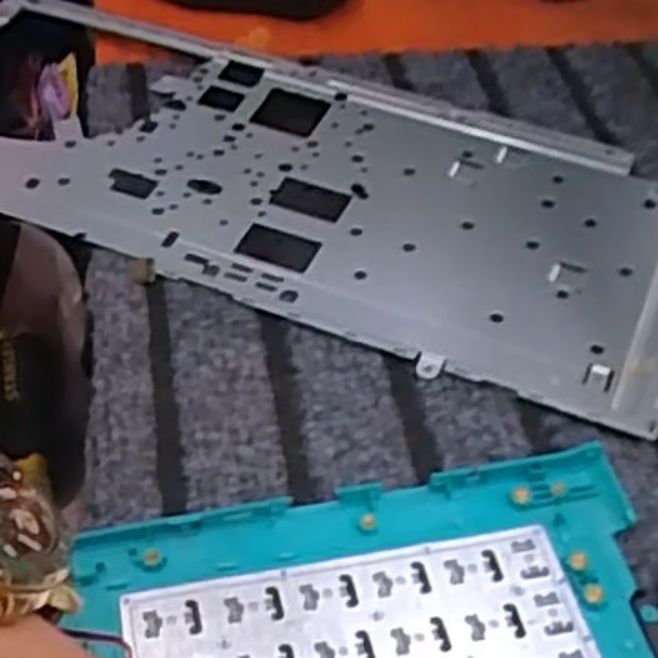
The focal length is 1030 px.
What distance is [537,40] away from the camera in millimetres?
468

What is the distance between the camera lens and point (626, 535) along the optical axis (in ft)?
0.90

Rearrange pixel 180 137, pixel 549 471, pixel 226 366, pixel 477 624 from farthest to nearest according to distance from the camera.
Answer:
pixel 180 137 > pixel 226 366 > pixel 549 471 > pixel 477 624

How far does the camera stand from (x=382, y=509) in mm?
270

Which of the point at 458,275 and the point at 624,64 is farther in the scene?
the point at 624,64

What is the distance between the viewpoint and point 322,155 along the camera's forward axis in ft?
1.26

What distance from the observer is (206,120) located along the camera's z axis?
401 mm

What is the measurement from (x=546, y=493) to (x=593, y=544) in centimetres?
1.8

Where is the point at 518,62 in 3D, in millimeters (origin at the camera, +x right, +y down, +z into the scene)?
(80, -113, 448)

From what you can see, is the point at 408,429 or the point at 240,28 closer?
the point at 408,429

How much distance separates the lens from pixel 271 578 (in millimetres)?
251

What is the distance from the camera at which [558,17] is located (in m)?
0.49

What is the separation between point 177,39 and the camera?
444 millimetres

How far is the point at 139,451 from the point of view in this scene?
0.28 meters

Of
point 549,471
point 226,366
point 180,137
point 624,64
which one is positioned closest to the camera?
point 549,471

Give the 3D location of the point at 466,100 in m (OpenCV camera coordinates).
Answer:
(0.055, -0.092, 0.426)

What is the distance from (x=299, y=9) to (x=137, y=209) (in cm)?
18.4

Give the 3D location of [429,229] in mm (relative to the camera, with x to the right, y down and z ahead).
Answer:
(34, -34, 358)

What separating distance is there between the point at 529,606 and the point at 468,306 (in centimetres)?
10.9

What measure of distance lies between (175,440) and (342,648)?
0.262 ft

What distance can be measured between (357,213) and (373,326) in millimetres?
57

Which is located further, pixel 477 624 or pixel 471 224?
pixel 471 224

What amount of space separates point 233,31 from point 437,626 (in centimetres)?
31.2
